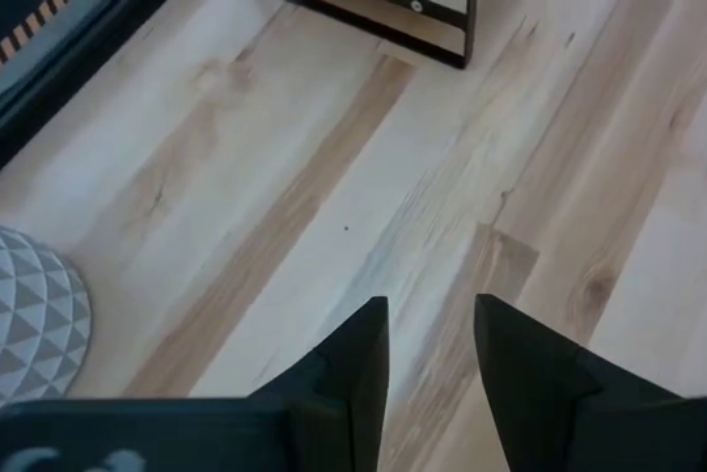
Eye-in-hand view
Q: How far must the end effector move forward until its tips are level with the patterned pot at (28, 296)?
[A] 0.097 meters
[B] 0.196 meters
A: A
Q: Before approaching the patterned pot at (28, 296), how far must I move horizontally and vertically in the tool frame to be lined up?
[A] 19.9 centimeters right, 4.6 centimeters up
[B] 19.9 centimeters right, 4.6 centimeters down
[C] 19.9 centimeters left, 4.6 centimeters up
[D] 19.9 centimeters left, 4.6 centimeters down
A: D
